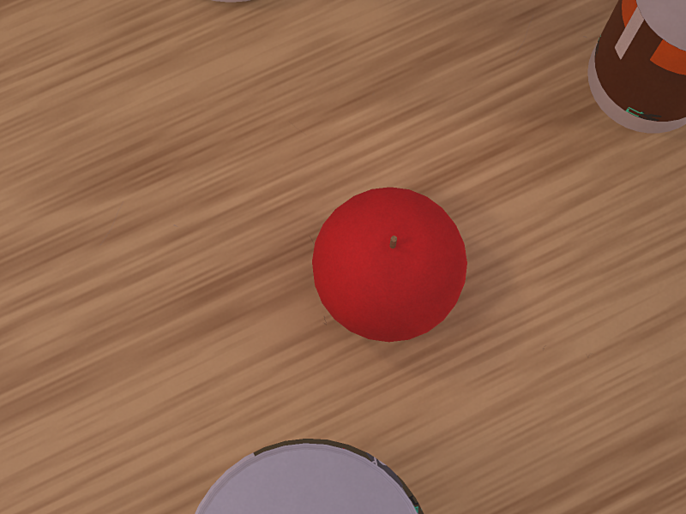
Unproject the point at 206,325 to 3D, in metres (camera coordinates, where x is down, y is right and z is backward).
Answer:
(0.031, -0.062, -0.494)

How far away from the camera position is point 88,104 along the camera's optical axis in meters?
0.521

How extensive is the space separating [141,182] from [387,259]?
0.450 ft

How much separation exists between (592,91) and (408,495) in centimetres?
25.3

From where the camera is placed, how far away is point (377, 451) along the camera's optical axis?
48.0 centimetres

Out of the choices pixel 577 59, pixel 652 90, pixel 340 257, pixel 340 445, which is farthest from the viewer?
pixel 577 59

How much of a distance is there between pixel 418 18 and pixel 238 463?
0.267m

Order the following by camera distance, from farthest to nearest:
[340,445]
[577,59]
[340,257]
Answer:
1. [577,59]
2. [340,257]
3. [340,445]

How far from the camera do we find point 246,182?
511 millimetres

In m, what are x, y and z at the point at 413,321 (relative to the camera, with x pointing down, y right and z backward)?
(0.026, 0.029, -0.449)

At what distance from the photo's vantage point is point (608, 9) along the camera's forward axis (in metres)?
0.534

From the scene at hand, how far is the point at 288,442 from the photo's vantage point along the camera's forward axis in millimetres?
352

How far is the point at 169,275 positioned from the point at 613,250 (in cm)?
20.4

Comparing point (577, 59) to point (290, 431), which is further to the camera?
point (577, 59)

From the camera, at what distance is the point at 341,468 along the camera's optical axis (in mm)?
331

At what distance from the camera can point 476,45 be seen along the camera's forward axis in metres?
0.529

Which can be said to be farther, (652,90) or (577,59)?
(577,59)

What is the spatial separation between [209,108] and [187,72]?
0.85 inches

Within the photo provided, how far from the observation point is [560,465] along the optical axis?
47.8 cm

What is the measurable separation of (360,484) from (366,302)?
0.124 m

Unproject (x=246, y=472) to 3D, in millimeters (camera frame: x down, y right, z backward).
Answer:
(65, -29, -331)

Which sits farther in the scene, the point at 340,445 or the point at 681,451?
the point at 681,451

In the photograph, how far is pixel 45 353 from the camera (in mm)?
490
